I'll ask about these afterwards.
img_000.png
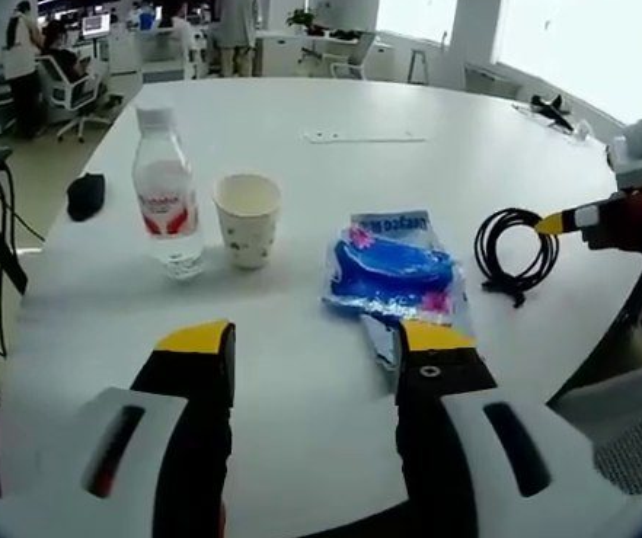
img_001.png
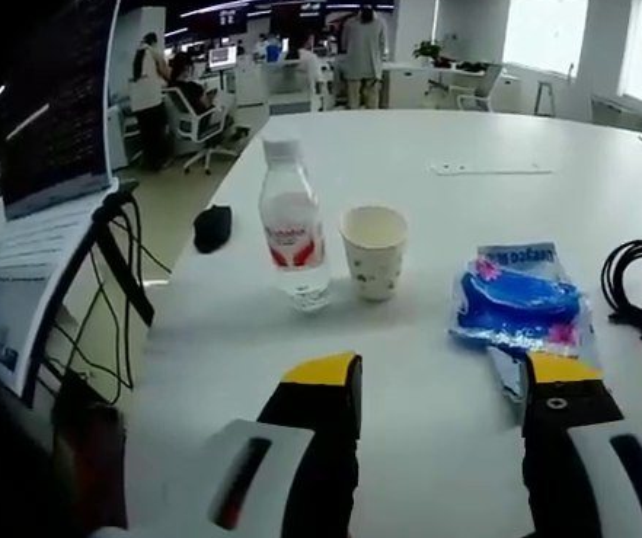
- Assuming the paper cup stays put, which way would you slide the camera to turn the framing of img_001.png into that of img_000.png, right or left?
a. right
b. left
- a
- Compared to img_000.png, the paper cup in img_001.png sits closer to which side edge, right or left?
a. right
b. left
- a
